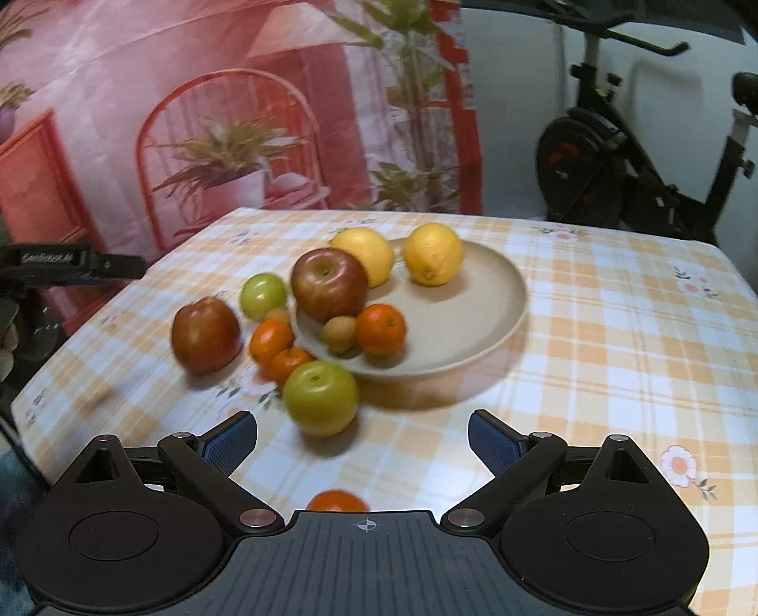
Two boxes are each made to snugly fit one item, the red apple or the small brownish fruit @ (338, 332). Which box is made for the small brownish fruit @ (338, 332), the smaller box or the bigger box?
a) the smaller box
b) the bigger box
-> a)
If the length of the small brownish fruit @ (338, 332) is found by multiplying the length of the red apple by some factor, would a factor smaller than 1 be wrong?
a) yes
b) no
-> b)
